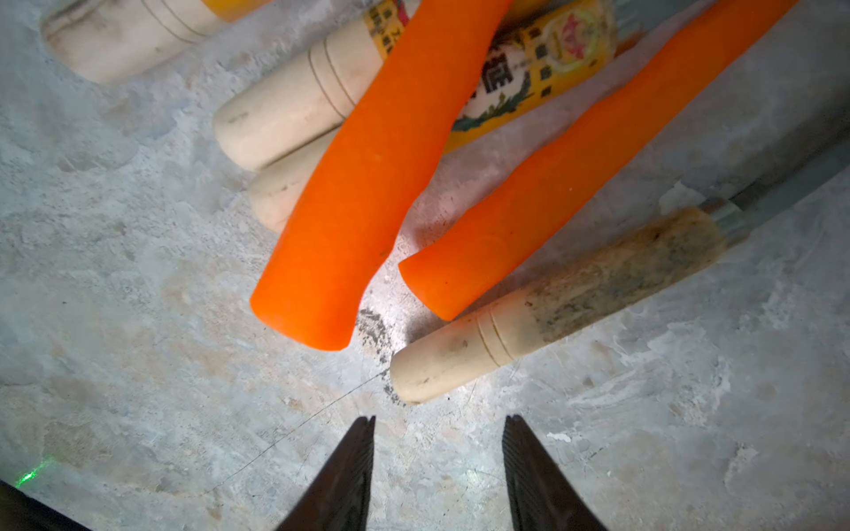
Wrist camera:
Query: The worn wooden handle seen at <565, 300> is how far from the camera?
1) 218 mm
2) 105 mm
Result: 2) 105 mm
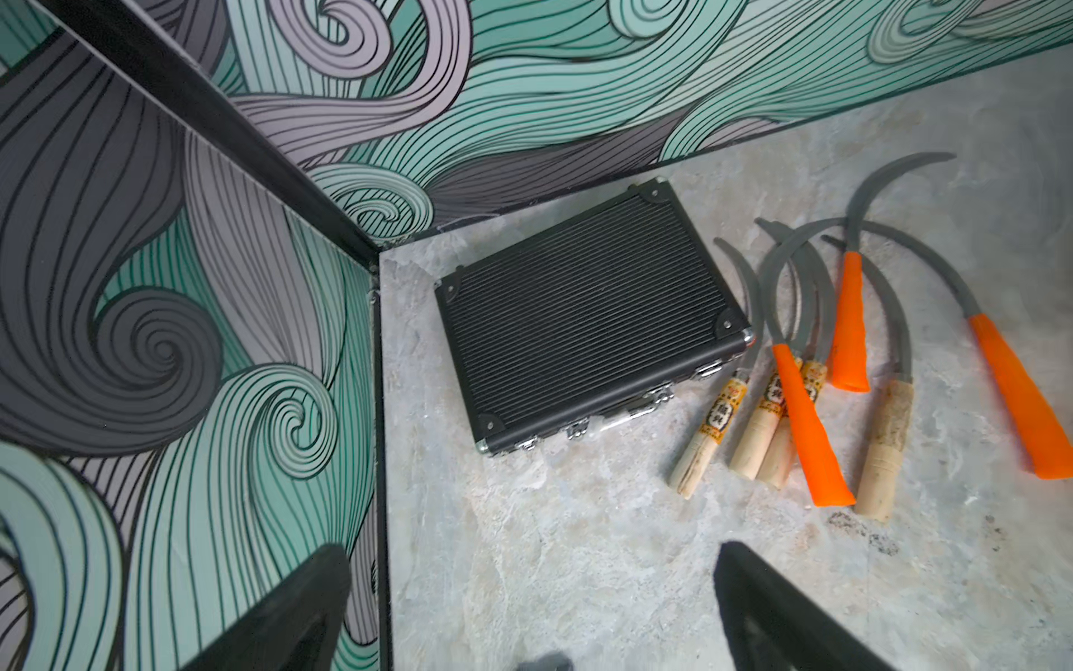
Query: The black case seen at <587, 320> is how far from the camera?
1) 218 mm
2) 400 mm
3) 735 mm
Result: 2) 400 mm
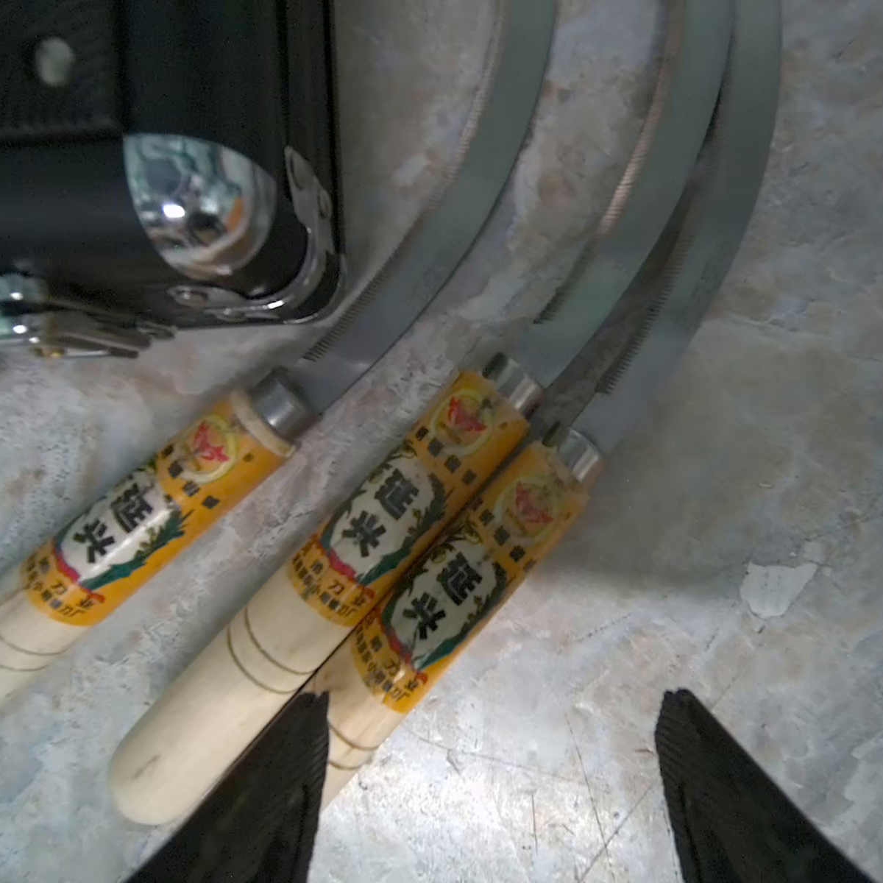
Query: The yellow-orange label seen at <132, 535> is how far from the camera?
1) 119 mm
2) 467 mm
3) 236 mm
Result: 1) 119 mm
